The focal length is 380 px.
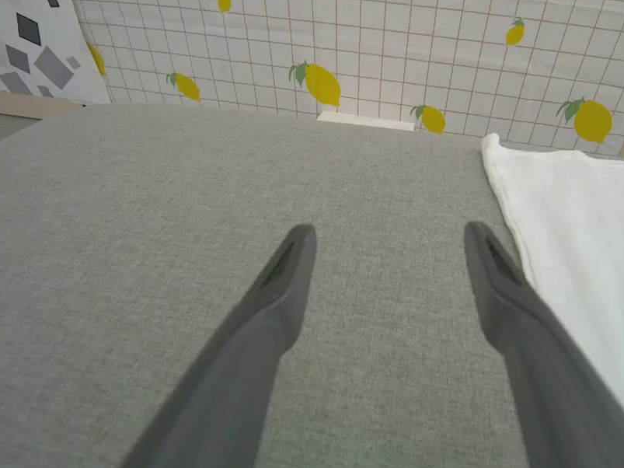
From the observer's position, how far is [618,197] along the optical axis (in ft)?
0.798

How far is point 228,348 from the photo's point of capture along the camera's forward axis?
79 mm

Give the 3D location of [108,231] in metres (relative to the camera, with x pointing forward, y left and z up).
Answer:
(0.246, 0.119, 0.002)

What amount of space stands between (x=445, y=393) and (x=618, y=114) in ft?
2.754

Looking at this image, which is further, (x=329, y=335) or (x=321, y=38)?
(x=321, y=38)

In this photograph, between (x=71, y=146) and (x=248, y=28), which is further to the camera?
(x=248, y=28)

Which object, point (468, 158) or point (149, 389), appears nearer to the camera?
point (149, 389)

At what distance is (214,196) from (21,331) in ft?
0.395

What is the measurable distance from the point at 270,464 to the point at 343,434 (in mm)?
27

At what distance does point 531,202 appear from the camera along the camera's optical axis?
0.240 meters

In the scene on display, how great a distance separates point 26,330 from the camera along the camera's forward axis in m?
0.195

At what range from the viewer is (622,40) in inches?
23.46

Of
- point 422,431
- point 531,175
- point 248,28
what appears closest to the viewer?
point 422,431

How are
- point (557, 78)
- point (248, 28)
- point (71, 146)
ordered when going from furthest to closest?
point (248, 28), point (557, 78), point (71, 146)

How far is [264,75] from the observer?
2.908ft

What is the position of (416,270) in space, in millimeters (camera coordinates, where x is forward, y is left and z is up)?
(201, -56, -20)

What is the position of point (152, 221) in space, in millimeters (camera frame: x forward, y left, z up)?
(251, 96, 9)

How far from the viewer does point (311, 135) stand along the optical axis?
337 mm

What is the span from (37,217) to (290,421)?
0.700 ft

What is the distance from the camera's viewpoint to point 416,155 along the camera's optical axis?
0.299m

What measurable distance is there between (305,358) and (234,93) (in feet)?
2.926

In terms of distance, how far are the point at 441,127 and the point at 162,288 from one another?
0.762m

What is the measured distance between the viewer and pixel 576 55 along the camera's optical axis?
2.096ft
